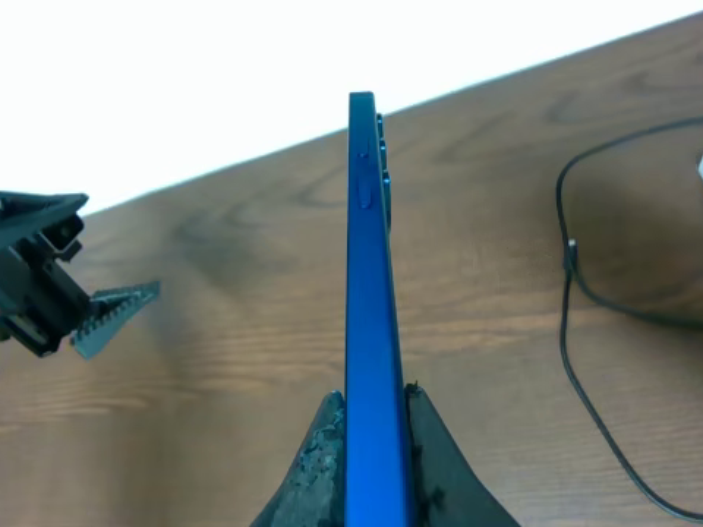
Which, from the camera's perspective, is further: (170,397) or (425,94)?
(425,94)

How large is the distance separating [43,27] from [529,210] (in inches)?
22.65

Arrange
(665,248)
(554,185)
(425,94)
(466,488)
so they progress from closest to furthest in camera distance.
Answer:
(466,488) → (665,248) → (554,185) → (425,94)

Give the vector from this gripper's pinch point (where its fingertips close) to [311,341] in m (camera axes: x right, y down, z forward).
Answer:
(-0.047, 0.053, 0.440)

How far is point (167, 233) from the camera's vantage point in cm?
70.7

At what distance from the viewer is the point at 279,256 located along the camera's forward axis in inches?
23.98

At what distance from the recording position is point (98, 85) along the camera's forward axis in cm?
60.0

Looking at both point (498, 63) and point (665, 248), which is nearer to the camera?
point (665, 248)

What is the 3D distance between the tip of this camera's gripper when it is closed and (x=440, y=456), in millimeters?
29

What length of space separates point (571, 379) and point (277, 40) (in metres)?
0.48

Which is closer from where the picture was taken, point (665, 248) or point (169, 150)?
point (665, 248)

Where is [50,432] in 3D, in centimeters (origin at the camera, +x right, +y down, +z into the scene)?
(-38.4, 21.6, 61.2)

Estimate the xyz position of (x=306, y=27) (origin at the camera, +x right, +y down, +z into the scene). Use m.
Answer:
(-0.051, -0.271, 0.543)

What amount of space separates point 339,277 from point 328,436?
48.5 cm

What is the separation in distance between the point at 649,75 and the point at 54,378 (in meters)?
0.85

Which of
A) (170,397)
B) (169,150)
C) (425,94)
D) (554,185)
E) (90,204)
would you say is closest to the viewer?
(554,185)

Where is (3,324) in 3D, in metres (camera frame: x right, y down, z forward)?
(-0.253, 0.044, 0.350)

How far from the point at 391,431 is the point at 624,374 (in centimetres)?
41.8

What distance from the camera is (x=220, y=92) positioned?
618 millimetres

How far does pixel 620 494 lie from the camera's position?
0.37 meters

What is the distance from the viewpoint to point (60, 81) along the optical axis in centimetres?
59.4

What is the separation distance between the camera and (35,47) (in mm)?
554

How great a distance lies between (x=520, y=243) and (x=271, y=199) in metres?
0.34

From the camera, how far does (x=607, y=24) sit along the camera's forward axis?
55.5 centimetres

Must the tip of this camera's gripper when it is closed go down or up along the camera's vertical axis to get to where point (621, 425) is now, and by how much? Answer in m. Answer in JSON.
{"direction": "down", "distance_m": 0.102}

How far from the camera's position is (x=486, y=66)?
1.972ft

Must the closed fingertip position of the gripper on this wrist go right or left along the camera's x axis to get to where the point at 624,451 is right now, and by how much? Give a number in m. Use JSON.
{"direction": "right", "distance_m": 0.222}
